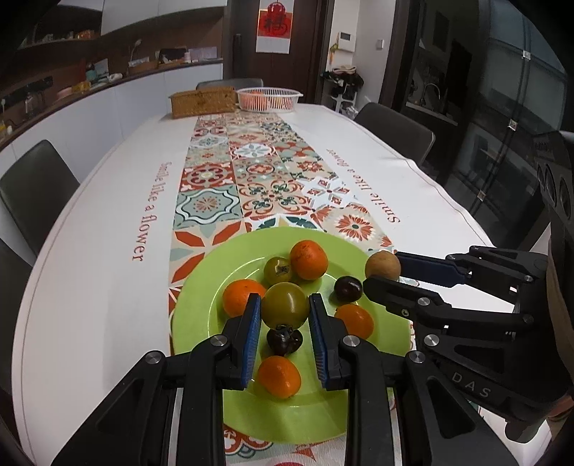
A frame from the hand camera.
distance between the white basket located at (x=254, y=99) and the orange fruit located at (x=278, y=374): 0.855 m
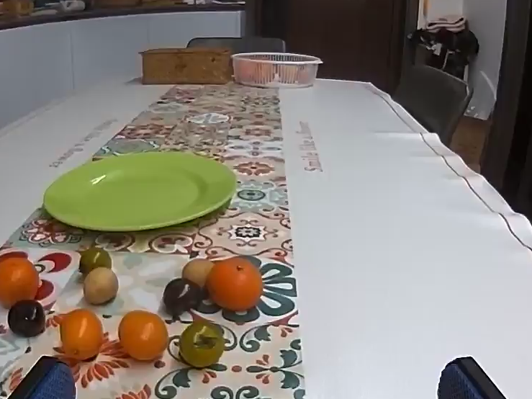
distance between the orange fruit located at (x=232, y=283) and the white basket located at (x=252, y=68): 0.995 m
